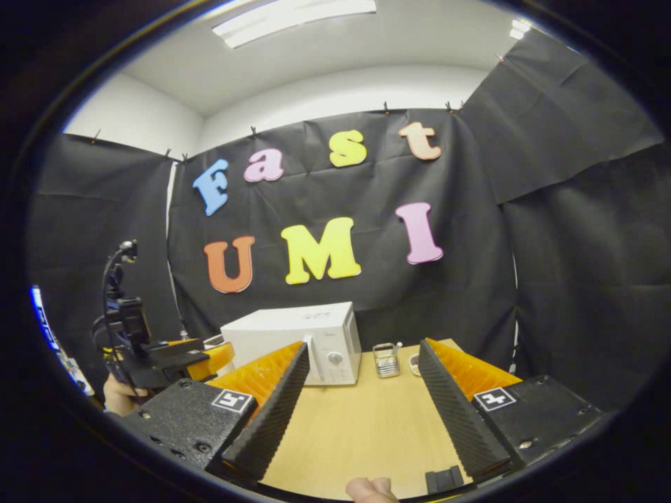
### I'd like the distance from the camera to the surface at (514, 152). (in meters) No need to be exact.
Somewhere near 0.56m.

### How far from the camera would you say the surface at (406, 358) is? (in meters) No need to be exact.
0.65m.

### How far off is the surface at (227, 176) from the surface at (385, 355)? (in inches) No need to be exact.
approx 47in

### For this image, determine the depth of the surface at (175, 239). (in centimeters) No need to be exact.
About 107cm.

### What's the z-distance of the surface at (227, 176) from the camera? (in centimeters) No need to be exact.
It's 104cm away.

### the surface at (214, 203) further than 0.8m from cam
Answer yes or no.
Yes

